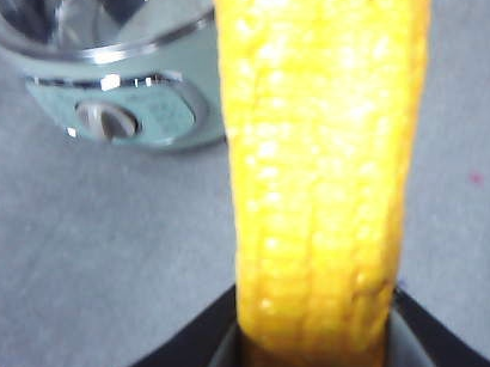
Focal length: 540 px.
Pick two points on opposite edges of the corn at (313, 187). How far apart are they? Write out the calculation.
Physical span ~ 3.1 cm
Endpoints: (233, 191), (405, 184)
Apparent span = sqrt((405 - 233)**2 + (191 - 184)**2) = 172 px
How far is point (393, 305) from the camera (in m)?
0.116
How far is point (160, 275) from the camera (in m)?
0.410
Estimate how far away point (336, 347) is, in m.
0.103
